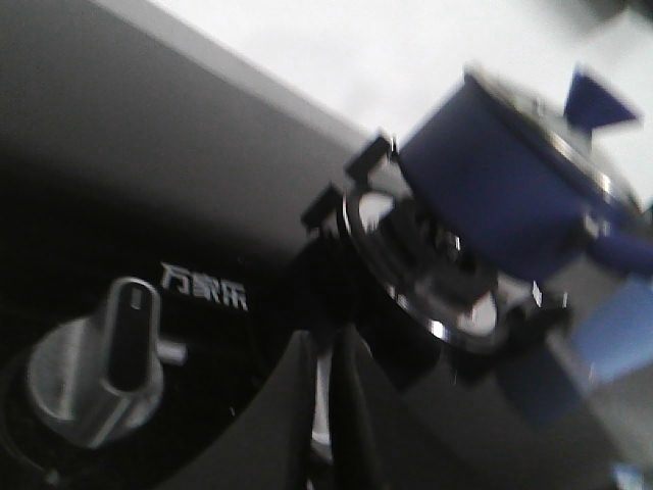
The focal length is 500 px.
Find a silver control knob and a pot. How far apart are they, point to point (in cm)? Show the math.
Silver control knob: pixel (101, 363), depth ≈ 14.1 cm
Pot: pixel (490, 183), depth ≈ 33.7 cm
Difference across the image ≈ 18.4 cm
Depth difference = 33.7 − 14.1 = 19.6 cm
Straight-line distance = √(difference across the image² + depth difference²) = √(18.4² + 19.6²) = 26.9 cm
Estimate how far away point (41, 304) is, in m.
0.183
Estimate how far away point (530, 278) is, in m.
0.350
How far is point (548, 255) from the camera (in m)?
0.338
